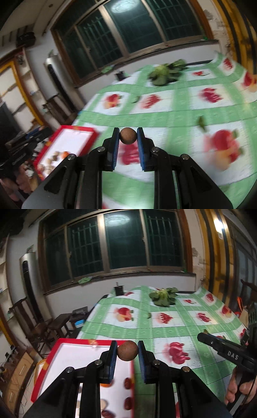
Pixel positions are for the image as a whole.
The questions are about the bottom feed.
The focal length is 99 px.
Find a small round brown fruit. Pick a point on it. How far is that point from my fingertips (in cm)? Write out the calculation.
Where the fingertips would meet: pixel (127, 343), depth ≈ 13.1 cm
Small round brown fruit: pixel (127, 350), depth ≈ 10.2 cm
Ahead = object depth - fingertip depth = 10.2 - 13.1 = -2.9 cm
Right of the fingertips ≈ 0.0 cm
Down from the fingertips ≈ 0.0 cm
Straight-line distance = √(ahead² + right² + down²) = √((-2.9)² + 0.0² + 0.0²) = 2.9 cm
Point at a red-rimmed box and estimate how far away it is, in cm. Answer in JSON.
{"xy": [54, 350], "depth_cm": 25.3}
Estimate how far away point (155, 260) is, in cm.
133.9
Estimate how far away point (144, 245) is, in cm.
114.4
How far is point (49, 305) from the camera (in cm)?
152.2
